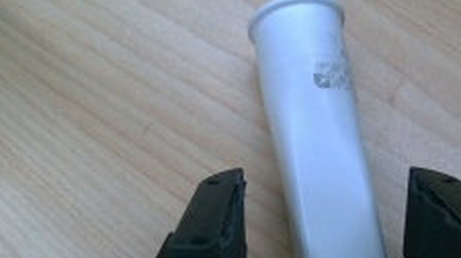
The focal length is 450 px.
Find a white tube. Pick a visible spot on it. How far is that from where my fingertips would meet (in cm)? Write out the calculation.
Where the fingertips would meet: at (323, 205), depth ≈ 11.2 cm
White tube: at (326, 189), depth ≈ 10.0 cm
Forward = object depth − fingertip depth = 10.0 − 11.2 = -1.2 cm
Right of the fingertips ≈ 0.0 cm
Down from the fingertips ≈ -0.5 cm
Total distance = √(forward² + right² + down²) = √((-1.2)² + 0.0² + (-0.5)²) = 1.3 cm
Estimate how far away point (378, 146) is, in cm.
12.7
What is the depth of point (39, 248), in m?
0.115
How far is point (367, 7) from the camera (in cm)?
14.0
